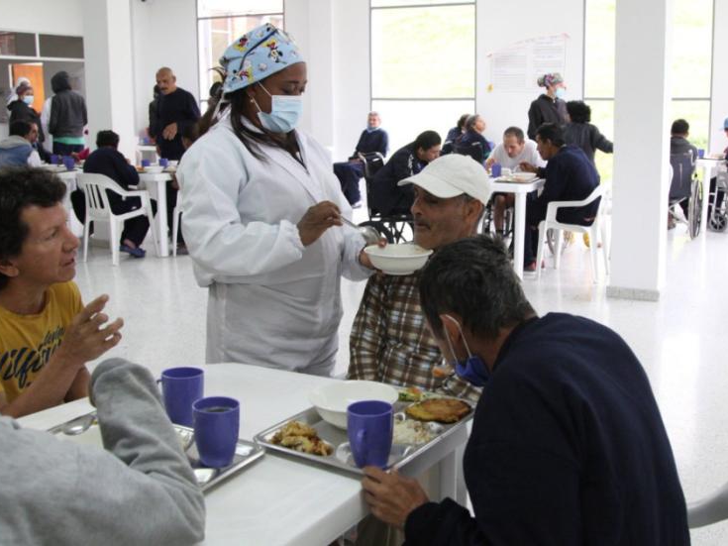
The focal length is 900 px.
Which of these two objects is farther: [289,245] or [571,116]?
[571,116]

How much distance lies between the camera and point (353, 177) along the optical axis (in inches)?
313

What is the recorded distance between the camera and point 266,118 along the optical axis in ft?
7.30

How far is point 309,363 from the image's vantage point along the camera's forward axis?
2.30 meters

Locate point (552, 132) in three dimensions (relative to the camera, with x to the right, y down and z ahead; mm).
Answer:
(1339, -1003, 6483)

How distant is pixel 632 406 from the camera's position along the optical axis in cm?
130

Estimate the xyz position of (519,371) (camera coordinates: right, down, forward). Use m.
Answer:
(0.21, 0.13, 1.24)

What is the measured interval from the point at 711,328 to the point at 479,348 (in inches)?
160

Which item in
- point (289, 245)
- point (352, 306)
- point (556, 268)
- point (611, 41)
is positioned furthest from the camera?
point (611, 41)

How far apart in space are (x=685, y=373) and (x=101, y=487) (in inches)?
147

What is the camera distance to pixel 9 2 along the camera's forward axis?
1047 cm

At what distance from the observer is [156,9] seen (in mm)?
12355

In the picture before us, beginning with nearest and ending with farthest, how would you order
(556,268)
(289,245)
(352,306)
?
(289,245)
(352,306)
(556,268)

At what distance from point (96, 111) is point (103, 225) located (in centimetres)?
110

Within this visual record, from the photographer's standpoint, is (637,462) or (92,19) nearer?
(637,462)

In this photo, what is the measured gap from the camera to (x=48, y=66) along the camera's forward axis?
37.6ft

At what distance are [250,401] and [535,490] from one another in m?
0.74

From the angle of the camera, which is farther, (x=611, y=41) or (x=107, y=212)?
(x=611, y=41)

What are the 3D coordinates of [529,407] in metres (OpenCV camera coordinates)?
(0.22, 0.18, 1.20)

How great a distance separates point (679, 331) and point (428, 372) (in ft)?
10.6

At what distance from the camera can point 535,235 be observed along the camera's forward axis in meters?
7.03

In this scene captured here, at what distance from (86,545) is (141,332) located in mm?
4098

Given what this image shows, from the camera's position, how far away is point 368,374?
7.41 feet
